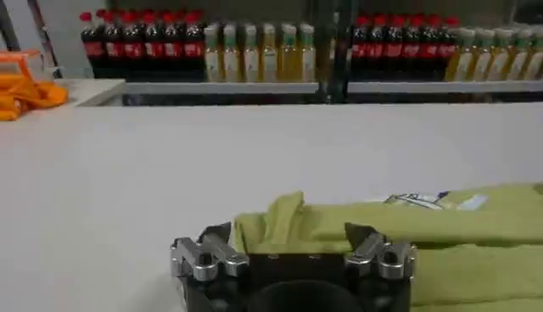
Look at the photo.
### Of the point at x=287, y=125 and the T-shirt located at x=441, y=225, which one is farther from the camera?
It would be the point at x=287, y=125.

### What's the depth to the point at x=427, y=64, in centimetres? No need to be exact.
Close to 111 cm.

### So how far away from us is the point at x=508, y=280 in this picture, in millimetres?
Close to 211 mm.

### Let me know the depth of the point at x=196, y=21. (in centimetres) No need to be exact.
101 cm, roughly.

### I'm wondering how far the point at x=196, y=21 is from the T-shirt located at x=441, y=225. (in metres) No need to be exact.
Somewhere around 1.04 m.

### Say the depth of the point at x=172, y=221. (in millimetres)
Looks like 267 mm.

